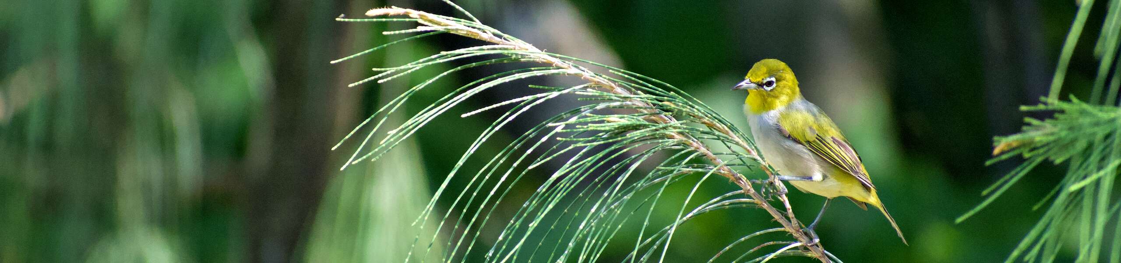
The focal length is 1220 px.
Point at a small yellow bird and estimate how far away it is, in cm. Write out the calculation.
Location: (804, 142)
Edge pixels: (748, 72), (905, 243)
Size in pixels = √((905 - 748)² + (243 - 72)²) = 232 px
Physical size ≈ 10.5 cm
Distance = focal length × physical size / size in pixels = 1220 × 10.5 / 232 = 55.2 cm
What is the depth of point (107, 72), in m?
0.71
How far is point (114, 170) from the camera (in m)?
0.73
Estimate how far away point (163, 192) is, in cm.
72.9
